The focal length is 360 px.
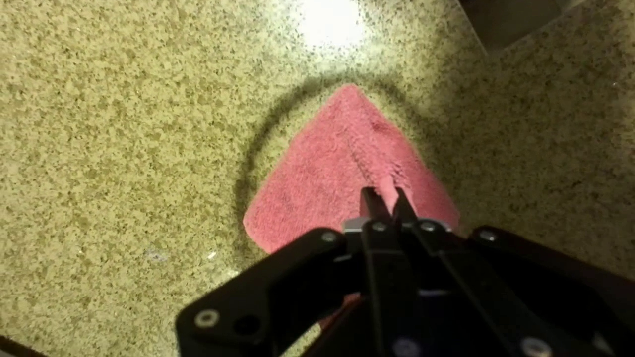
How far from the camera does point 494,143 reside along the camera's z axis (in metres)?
0.295

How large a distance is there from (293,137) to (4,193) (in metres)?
0.281

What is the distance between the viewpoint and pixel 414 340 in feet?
0.231

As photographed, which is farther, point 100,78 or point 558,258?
point 100,78

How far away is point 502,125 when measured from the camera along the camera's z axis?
0.292 m

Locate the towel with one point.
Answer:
(312,183)

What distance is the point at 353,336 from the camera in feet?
0.270

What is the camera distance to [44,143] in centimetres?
33.3

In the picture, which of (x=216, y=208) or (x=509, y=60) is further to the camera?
(x=216, y=208)

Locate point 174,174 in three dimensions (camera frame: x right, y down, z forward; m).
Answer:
(-0.130, -0.004, 0.325)

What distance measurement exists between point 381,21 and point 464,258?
0.240 meters

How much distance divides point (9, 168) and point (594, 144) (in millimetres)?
508

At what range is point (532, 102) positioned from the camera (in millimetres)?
287

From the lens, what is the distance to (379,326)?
7.4cm

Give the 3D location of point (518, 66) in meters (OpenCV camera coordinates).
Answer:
(0.155, -0.088, 0.284)

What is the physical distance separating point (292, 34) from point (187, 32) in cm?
9.0

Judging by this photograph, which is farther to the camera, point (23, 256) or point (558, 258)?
point (23, 256)

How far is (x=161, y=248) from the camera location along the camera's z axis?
33.6 cm
